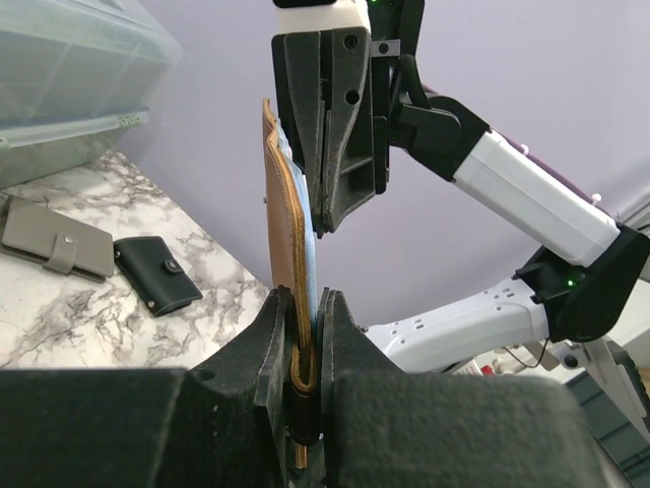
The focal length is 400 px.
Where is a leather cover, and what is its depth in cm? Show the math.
Location: (145, 261)
Edges: (129, 238), (179, 308)
Size in the image = sqrt((179 - 129)^2 + (308 - 238)^2) = 86 px
True size: about 10.7 cm
Depth = focal length * true size / size in the image = 400 * 10.7 / 86 = 49.8 cm
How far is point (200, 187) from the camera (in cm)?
72.0
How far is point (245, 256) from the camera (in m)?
0.76
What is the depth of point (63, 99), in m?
0.36
